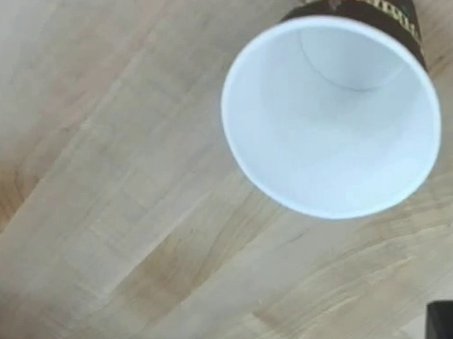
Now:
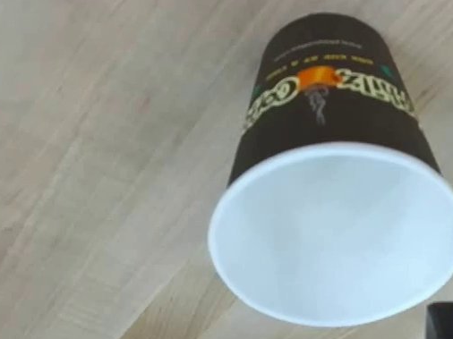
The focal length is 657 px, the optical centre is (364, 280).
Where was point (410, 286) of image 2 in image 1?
[389, 188]
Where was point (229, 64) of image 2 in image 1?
[278, 2]
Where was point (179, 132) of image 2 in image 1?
[226, 60]
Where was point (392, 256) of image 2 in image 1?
[380, 167]
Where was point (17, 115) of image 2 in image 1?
[96, 19]
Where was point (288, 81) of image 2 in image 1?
out of view
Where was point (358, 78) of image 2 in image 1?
out of view
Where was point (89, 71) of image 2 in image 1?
out of view
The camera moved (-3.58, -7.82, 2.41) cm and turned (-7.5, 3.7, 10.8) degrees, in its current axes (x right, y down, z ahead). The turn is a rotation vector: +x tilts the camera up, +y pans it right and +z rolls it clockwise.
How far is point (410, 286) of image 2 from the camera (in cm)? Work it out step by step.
Same point in image 1: (389, 188)
Lens distortion: small
With the camera's turn undone = (389, 188) rotated by (7.5, -3.7, -10.8) degrees = (320, 99)
Shift in y = 99 - 286 = -187 px
Pixels from centre = 99 - 280 = -181 px
Depth = (focal length · move down - pixels from centre · move ahead) / shift = (657 · (-7.82) - (-181) · 2.41) / (-187) = (-5137.74 - (-436.21)) / (-187) = -4701.53 / (-187) = 25.1 cm
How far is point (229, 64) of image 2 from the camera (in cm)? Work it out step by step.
Same point in image 1: (278, 2)
Lens distortion: small
With the camera's turn undone = (278, 2) rotated by (7.5, -3.7, -10.8) degrees = (164, -83)
Shift in y = -83 - 64 = -147 px
Pixels from centre = -83 - 280 = -363 px
Depth = (focal length · move down - pixels from centre · move ahead) / shift = (657 · (-7.82) - (-363) · 2.41) / (-147) = (-5137.74 - (-874.83)) / (-147) = -4262.91 / (-147) = 29.0 cm
